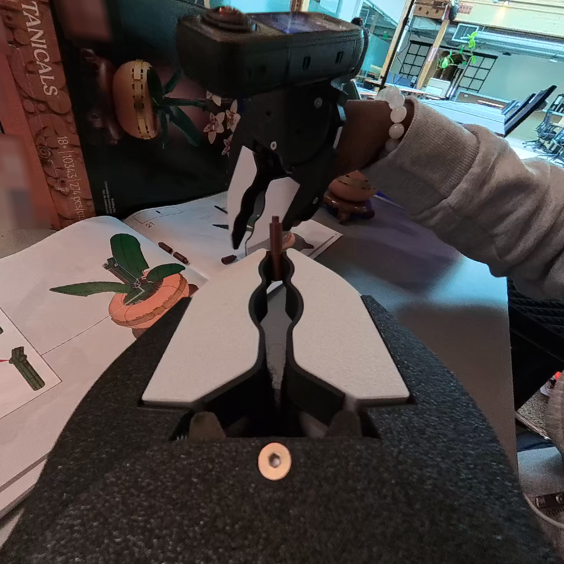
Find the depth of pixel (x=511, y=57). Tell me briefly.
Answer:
Looks like 491.6 cm.
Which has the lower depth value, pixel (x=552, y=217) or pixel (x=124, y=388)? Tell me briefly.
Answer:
It looks like pixel (x=124, y=388) is nearer.
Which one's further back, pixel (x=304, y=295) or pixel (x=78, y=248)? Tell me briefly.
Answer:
The farther one is pixel (x=78, y=248).
